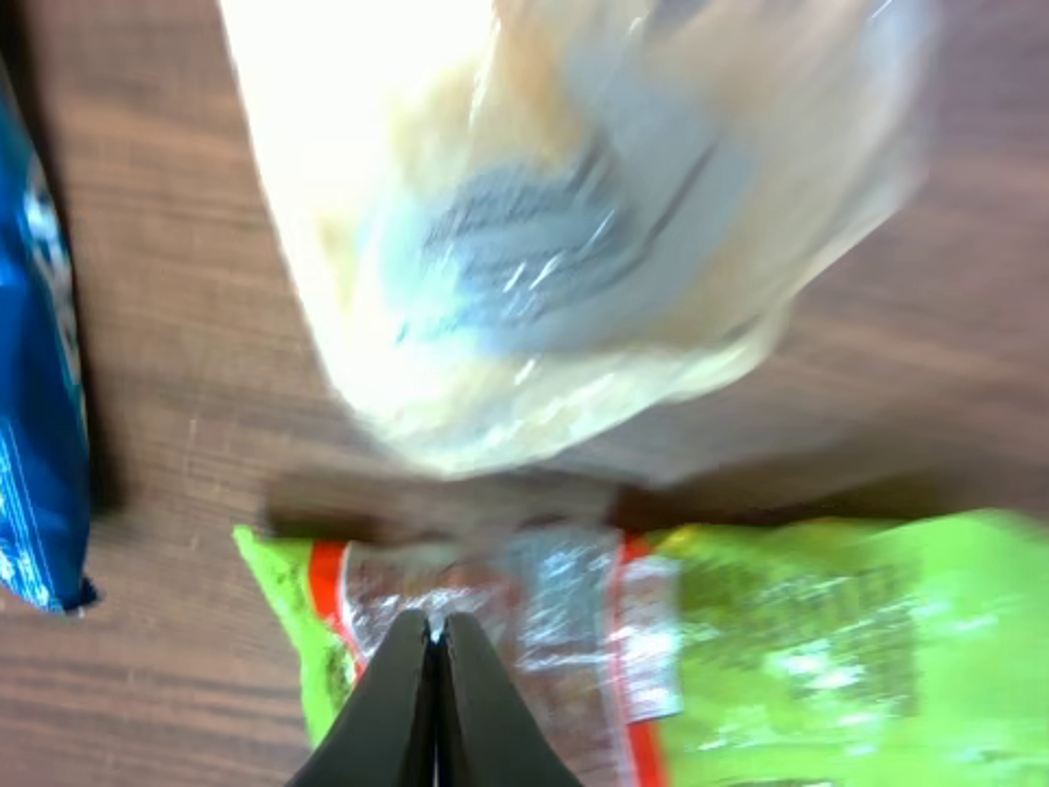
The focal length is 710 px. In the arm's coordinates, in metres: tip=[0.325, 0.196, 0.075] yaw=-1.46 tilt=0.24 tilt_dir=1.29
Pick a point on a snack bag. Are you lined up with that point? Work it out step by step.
Snack bag: pixel (573, 175)
Spot straight below the gripper: (498, 462)
Offset right in the picture ~ 0.010 m
Offset up in the picture ~ 0.057 m
Picture right, in the arm's axes = (cos(yaw), sin(yaw)) = (cos(-1.46), sin(-1.46)) = (0.111, -0.994)
Picture up, in the arm's axes = (-sin(yaw), cos(yaw)) = (0.994, 0.111)
Move = offset right * picture right + offset up * picture up = 0.010 * (0.111, -0.994) + 0.057 * (0.994, 0.111) = (0.058, -0.004) m
Goal = tip + move = (0.325, 0.196) + (0.058, -0.004) = (0.383, 0.192) m
Length of the move = sqrt(0.058**2 + (-0.004)**2) = 0.058 m
Lined up (within 0.02 m)? 0.058 >= 0.02, so no
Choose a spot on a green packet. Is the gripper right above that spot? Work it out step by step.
Green packet: pixel (829, 652)
Spot straight below the gripper: (498, 462)
Offset right in the picture ~ 0.075 m
Offset up in the picture ~ -0.044 m
Picture right, in the arm's axes = (cos(yaw), sin(yaw)) = (cos(-1.46), sin(-1.46)) = (0.111, -0.994)
Picture up, in the arm's axes = (-sin(yaw), cos(yaw)) = (0.994, 0.111)
Move = offset right * picture right + offset up * picture up = 0.075 * (0.111, -0.994) + (-0.044) * (0.994, 0.111) = (-0.035, -0.079) m
Goal = tip + move = (0.325, 0.196) + (-0.035, -0.079) = (0.290, 0.117) m
Length of the move = sqrt((-0.035)**2 + (-0.079)**2) = 0.086 m
Lined up (within 0.02 m)? 0.086 >= 0.02, so no
